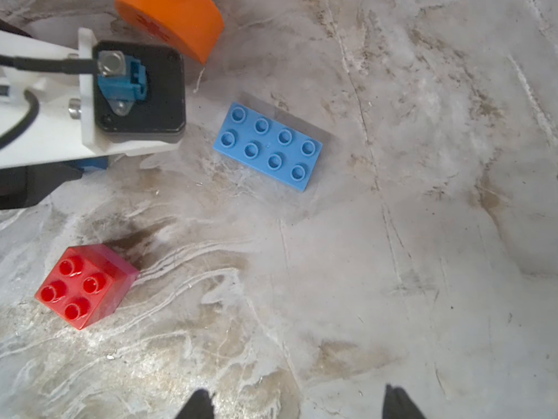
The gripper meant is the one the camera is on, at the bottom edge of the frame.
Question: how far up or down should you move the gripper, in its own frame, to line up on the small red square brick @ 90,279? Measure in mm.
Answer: down 44

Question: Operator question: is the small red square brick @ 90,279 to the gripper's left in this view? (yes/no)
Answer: yes

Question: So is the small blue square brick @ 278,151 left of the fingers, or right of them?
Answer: left

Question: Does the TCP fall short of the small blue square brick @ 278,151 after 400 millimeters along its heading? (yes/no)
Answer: no

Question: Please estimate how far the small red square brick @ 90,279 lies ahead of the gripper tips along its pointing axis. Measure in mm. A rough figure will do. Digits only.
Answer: 103

